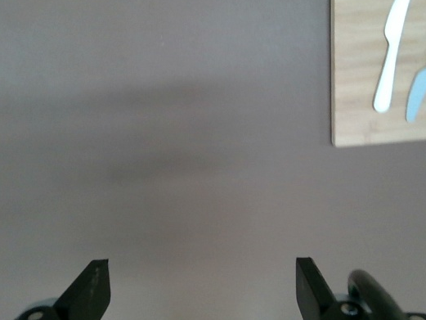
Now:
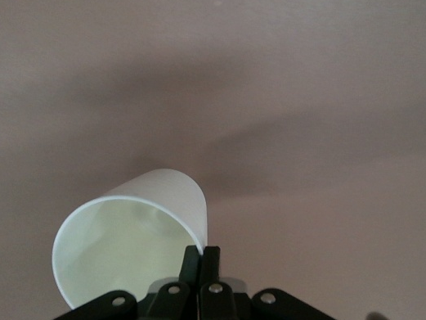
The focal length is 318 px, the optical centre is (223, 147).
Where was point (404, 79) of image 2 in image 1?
[264, 97]
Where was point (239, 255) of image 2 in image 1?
[167, 193]
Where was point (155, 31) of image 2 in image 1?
[130, 55]
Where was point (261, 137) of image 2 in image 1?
[184, 120]
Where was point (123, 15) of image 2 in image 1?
[114, 44]
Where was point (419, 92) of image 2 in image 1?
[272, 105]
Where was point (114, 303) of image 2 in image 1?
on the gripper
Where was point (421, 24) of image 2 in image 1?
[272, 69]
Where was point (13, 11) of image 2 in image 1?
[54, 34]
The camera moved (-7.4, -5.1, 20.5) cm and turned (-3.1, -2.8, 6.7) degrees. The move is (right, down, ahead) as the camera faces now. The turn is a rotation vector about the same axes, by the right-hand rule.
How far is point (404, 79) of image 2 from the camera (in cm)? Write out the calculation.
In image 1: (264, 97)
Lens distortion: small
Without the rotation = (264, 97) rotated by (3.1, 2.8, -6.7) degrees = (273, 73)
Disparity in x = 273 - 404 = -131 px
Pixels from centre = 273 - 223 = 50 px
Depth = (focal length * move right - pixels from centre * move ahead) / disparity = (318 * (-7.4) - 50 * 20.5) / (-131) = (-2353.2 - 1025) / (-131) = -3378.2 / (-131) = 25.8 cm
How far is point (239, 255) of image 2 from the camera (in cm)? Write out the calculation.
In image 1: (167, 193)
Lens distortion: small
Without the rotation = (167, 193) rotated by (3.1, 2.8, -6.7) degrees = (188, 181)
Disparity in y = 181 - 255 = -74 px
Pixels from centre = 181 - 147 = 34 px
Depth = (focal length * move down - pixels from centre * move ahead) / disparity = (318 * (-5.1) - 34 * 20.5) / (-74) = (-1621.8 - 697) / (-74) = -2318.8 / (-74) = 31.3 cm
